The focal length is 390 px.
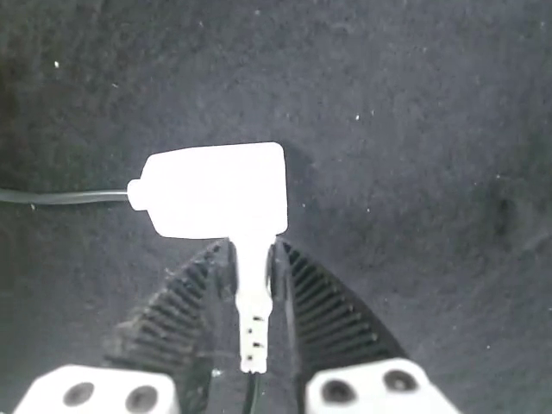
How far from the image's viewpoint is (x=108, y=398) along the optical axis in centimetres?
7.2

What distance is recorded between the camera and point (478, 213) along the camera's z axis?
0.148m

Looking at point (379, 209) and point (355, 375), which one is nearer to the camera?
point (355, 375)

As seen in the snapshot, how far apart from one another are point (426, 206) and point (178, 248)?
9.8cm

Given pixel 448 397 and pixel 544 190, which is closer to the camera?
pixel 544 190

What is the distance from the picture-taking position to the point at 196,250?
160 mm

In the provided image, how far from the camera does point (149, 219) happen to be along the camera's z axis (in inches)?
6.05

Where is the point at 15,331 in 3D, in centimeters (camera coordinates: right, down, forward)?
(-12.0, 6.1, 18.4)

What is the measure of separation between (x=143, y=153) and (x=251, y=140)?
39mm

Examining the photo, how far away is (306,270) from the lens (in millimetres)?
113

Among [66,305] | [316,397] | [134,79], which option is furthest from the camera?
[66,305]

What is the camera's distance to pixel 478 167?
139mm

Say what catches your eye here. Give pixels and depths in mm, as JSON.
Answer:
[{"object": "plug", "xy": [215, 200], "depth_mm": 134}]

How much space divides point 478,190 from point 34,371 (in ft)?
0.721

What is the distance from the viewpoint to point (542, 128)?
0.433 ft

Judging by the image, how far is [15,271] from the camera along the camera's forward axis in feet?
0.550

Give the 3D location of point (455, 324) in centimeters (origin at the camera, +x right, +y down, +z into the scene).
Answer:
(8.1, 5.4, 17.3)

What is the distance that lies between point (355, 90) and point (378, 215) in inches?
1.91
